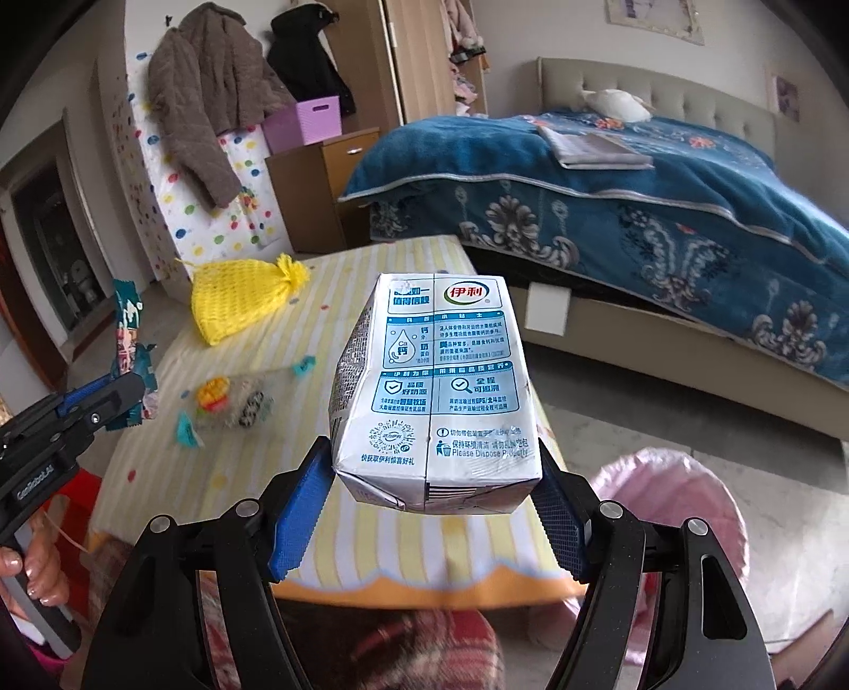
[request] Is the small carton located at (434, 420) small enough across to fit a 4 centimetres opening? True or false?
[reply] False
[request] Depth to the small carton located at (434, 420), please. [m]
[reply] It's 0.101 metres away.
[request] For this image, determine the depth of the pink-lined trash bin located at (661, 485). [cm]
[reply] 33.1 centimetres.
